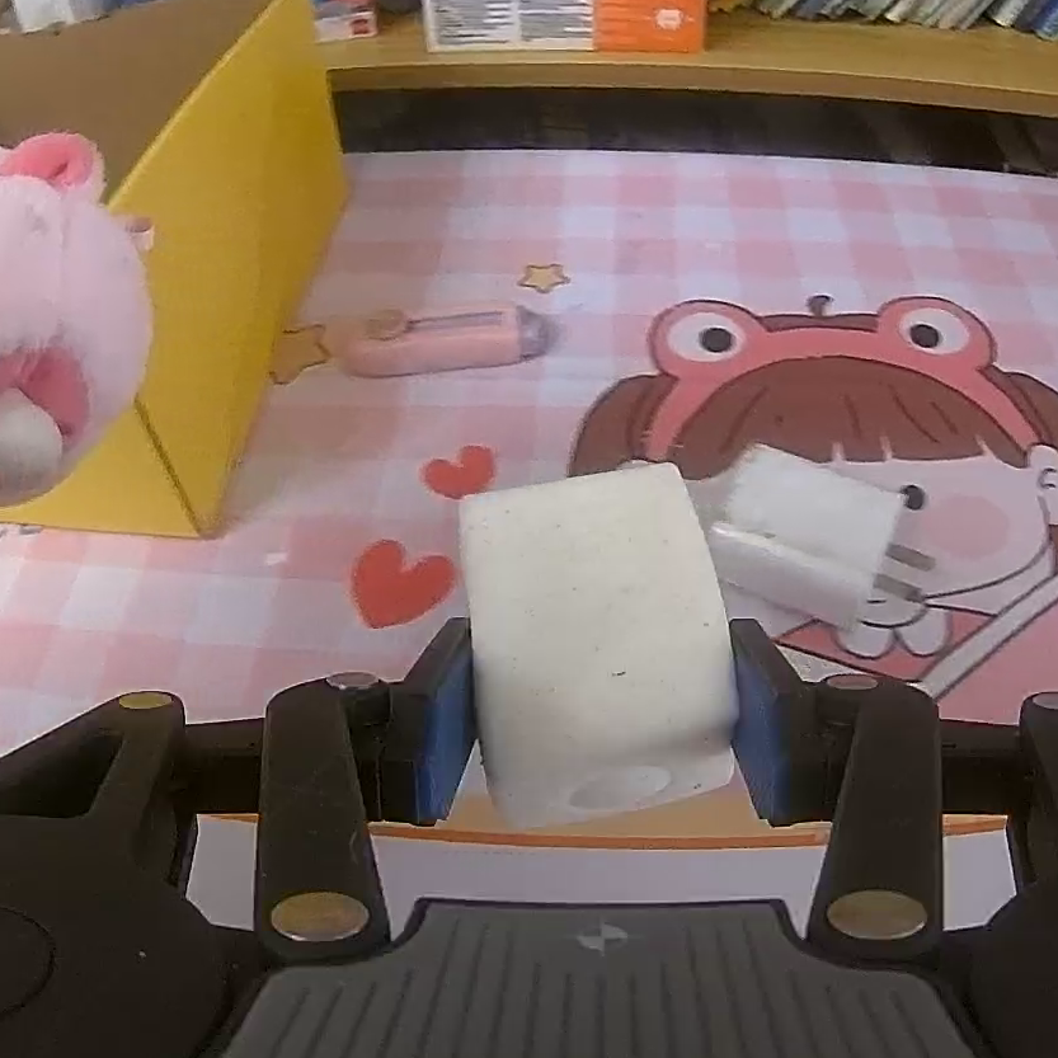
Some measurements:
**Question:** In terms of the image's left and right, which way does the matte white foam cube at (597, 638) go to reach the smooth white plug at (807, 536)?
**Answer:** Right.

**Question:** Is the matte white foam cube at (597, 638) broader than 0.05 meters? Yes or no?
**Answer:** No.

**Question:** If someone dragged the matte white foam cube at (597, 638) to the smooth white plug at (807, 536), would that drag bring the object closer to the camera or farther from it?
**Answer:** Farther.

